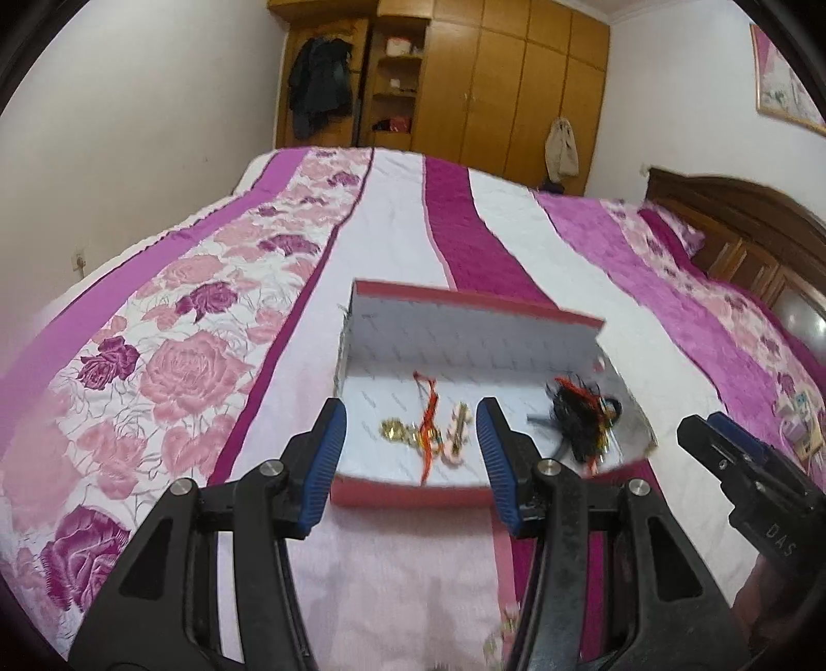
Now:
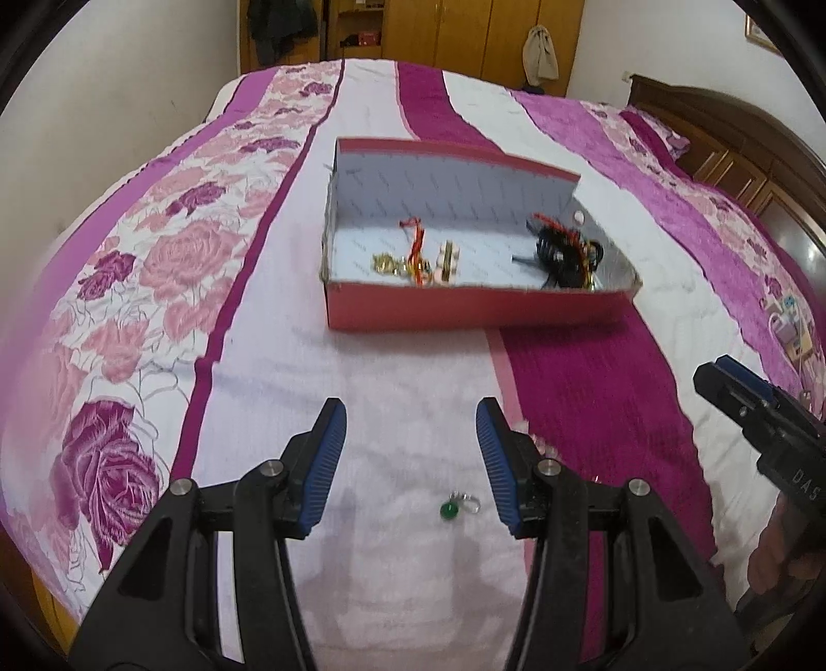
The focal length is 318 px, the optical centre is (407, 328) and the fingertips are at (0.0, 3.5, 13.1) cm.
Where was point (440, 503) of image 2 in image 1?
[425, 667]
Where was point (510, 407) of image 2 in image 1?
[505, 593]
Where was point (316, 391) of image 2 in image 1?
[314, 566]
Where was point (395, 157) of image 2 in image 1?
[415, 304]
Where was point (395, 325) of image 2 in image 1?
[398, 507]
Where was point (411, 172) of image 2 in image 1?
[431, 320]
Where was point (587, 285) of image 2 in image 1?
[601, 446]
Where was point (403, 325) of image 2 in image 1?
[407, 508]
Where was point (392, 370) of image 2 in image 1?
[391, 551]
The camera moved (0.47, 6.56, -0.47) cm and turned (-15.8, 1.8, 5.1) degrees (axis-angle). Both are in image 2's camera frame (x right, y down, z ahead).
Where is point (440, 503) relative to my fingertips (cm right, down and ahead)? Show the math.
Same point in image 1: (425, 667)
Lens distortion: too large to triangulate
Estimated depth ≈ 15.3 cm
Right of the camera ≈ 1.8 cm
Down from the camera ≈ 9.5 cm
From the fingertips = (right, down, depth) - fingertips = (1.8, 9.5, 15.3) - (0.0, 3.5, 13.1) = (1.8, 6.0, 2.2) cm
Would the fingertips close on that exact spot? no
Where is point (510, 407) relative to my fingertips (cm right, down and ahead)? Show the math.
Same point in image 1: (505, 593)
Lens distortion: too large to triangulate
Estimated depth ≈ 19.3 cm
Right of the camera ≈ 6.7 cm
Down from the camera ≈ 5.1 cm
From the fingertips = (right, down, depth) - fingertips = (6.7, 5.1, 19.3) - (0.0, 3.5, 13.1) = (6.7, 1.6, 6.2) cm
Would the fingertips close on that exact spot? no
